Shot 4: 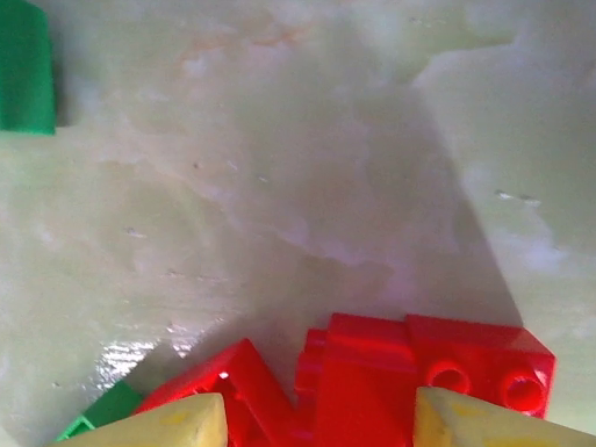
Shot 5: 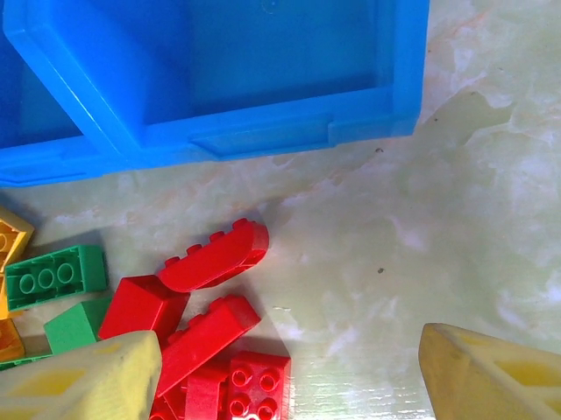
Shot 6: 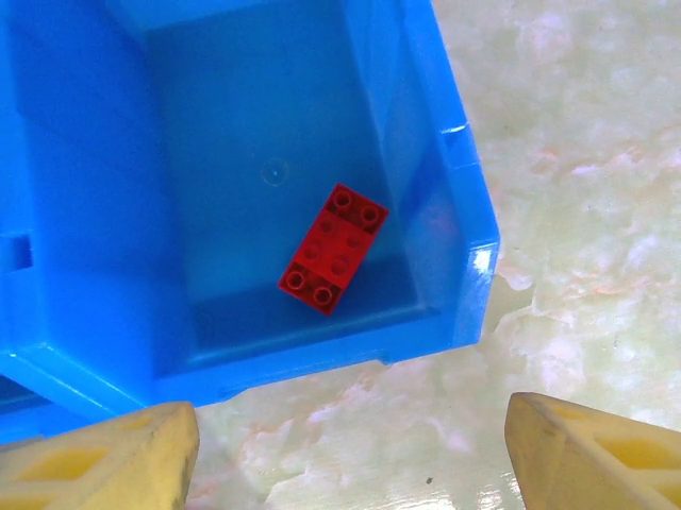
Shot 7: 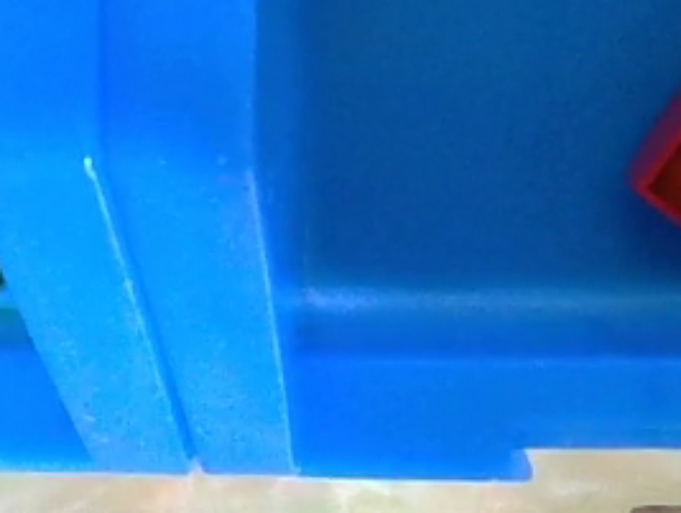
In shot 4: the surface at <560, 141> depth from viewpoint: 109 mm
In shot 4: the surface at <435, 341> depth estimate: 101 mm
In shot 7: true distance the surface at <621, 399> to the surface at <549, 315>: 49 mm
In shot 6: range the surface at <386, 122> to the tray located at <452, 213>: 97 mm
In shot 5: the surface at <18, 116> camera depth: 267 mm
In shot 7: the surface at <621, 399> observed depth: 128 mm
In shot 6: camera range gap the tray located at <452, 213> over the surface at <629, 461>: 59 mm
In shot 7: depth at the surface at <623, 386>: 128 mm
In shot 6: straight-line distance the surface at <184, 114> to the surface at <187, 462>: 217 mm
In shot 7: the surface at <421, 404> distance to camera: 127 mm
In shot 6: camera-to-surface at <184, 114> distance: 251 mm
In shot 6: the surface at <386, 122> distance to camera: 210 mm
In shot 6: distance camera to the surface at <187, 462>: 90 mm
